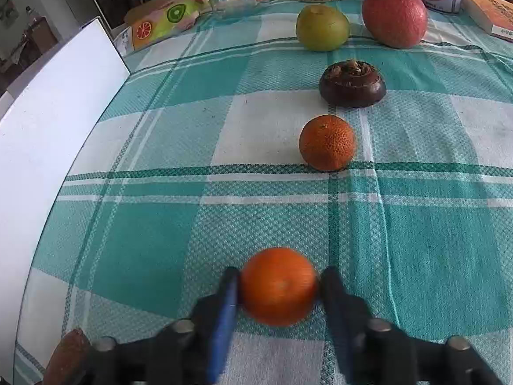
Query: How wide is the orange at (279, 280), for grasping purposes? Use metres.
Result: 0.031 m
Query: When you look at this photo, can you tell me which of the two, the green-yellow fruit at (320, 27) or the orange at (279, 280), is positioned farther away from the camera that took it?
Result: The green-yellow fruit
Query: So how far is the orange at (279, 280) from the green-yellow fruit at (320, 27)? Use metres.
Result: 0.209 m
